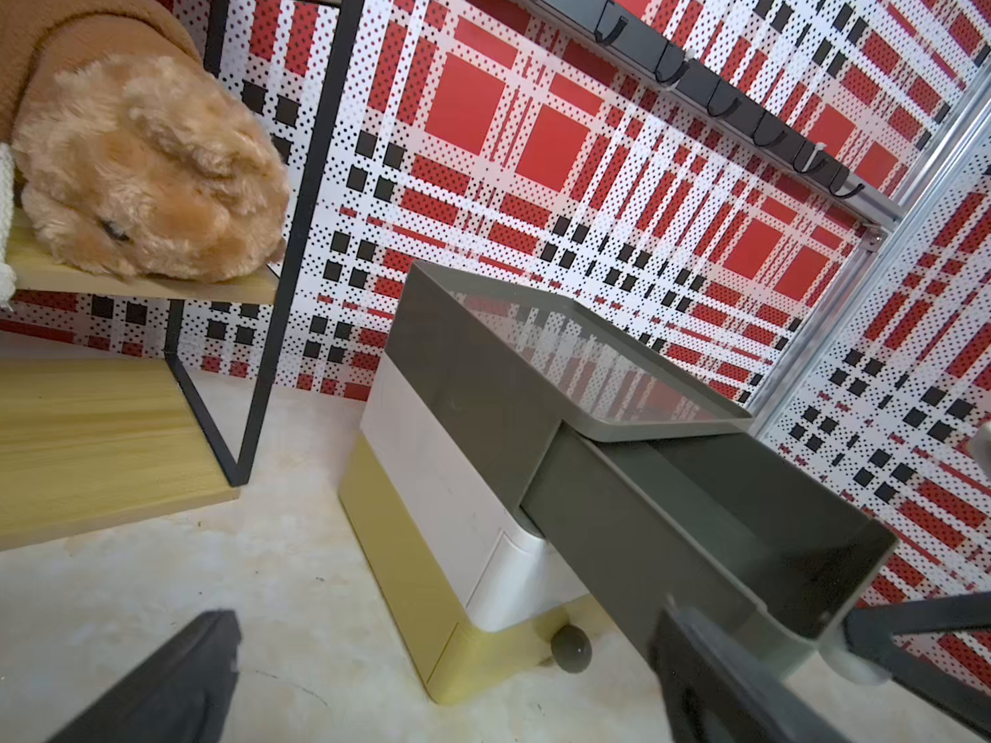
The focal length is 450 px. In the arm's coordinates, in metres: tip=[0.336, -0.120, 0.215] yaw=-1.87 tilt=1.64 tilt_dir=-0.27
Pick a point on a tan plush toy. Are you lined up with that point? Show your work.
Tan plush toy: pixel (60, 68)
Spot straight below the gripper: below the picture
Offset right in the picture ≈ -0.199 m
Offset up in the picture ≈ 0.159 m
Picture right, in the arm's axes = (cos(yaw), sin(yaw)) = (cos(-1.87), sin(-1.87)) = (-0.295, -0.956)
Picture up, in the arm's axes = (-sin(yaw), cos(yaw)) = (0.956, -0.295)
Move = offset right × picture right + offset up × picture up = -0.199 × (-0.295, -0.956) + 0.159 × (0.956, -0.295) = (0.211, 0.143) m
New position = tip + move = (0.336, -0.120) + (0.211, 0.143) = (0.547, 0.023) m
Distance to move = √(0.211² + 0.143²) = 0.255 m
Lined up (within 0.02 m)? 0.255 ≥ 0.02, so no
